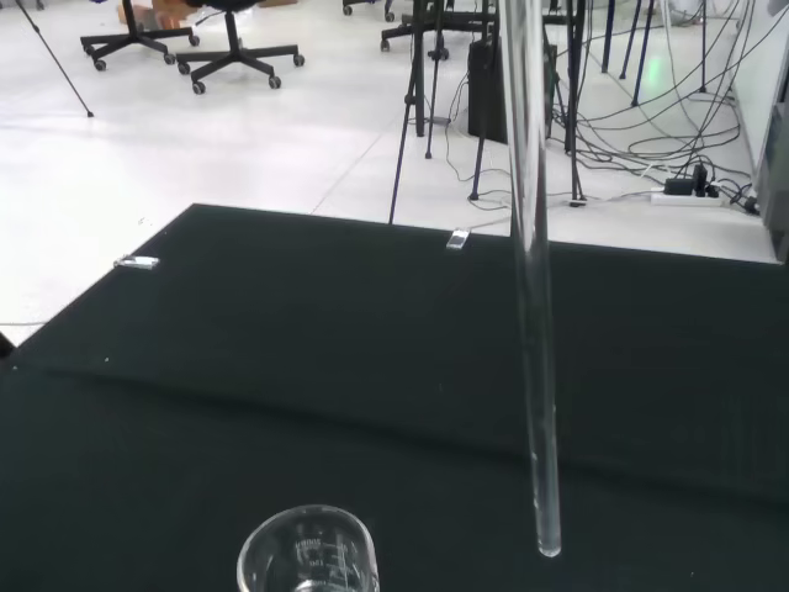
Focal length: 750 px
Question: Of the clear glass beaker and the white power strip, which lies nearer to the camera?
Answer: the clear glass beaker

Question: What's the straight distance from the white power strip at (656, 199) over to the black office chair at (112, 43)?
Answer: about 3026 mm

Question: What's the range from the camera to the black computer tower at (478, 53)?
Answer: about 2931 mm

